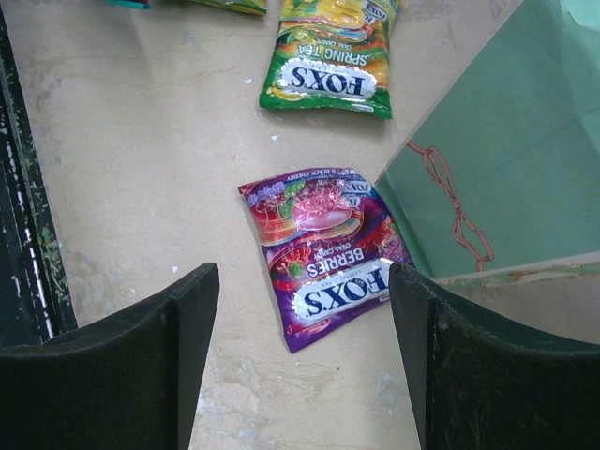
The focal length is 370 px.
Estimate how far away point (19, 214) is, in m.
0.347
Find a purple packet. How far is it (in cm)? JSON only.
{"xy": [332, 243], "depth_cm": 32.8}
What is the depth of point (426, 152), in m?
0.254
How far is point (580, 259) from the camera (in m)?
0.171
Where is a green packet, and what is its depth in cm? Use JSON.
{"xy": [330, 63], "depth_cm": 37.6}
